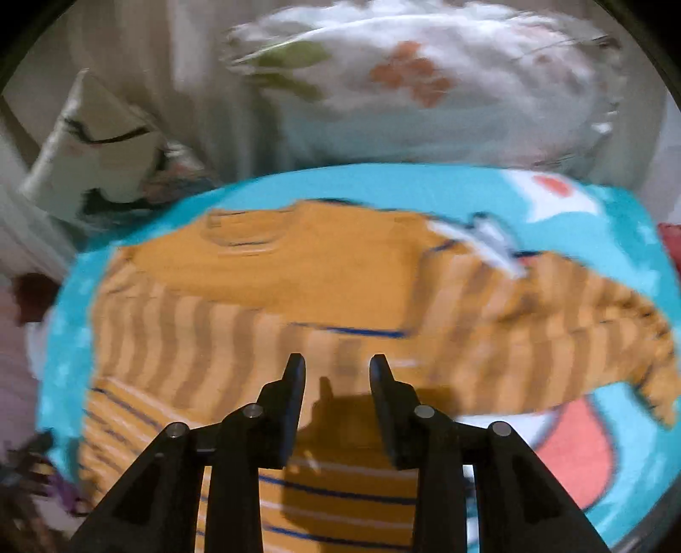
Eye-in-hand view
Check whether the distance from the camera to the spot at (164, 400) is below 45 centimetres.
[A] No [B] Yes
[B] Yes

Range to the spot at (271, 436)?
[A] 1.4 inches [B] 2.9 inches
[B] 2.9 inches

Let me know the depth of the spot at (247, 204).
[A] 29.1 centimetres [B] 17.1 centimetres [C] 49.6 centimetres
[A] 29.1 centimetres

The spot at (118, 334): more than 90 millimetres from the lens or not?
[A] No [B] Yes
[B] Yes

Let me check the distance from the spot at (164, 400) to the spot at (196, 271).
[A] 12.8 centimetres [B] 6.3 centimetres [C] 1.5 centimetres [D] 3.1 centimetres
[A] 12.8 centimetres

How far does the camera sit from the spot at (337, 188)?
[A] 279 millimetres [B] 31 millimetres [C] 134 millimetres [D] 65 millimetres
[A] 279 millimetres

